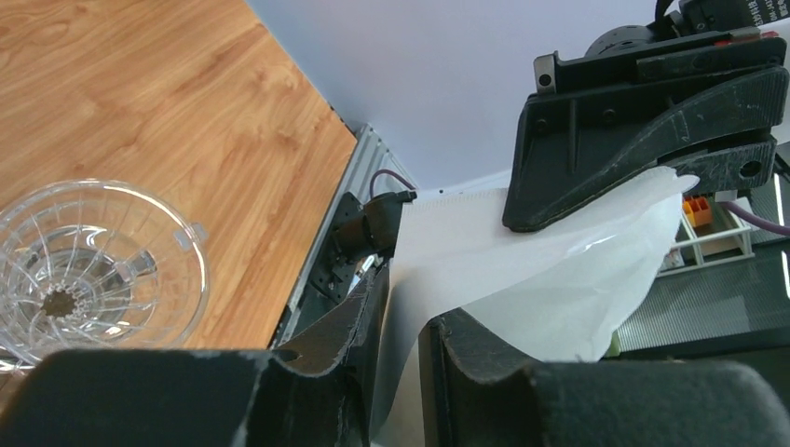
Need depth of the paper at pixel 588,261 from the camera. In mm, please. Answer in a sentence. The camera is 136 mm from the paper at pixel 588,261.
what's the side-to-side gap from the fingers to the paper at pixel 588,261
In mm, please. Tell me briefly. Just about 64 mm to the right.
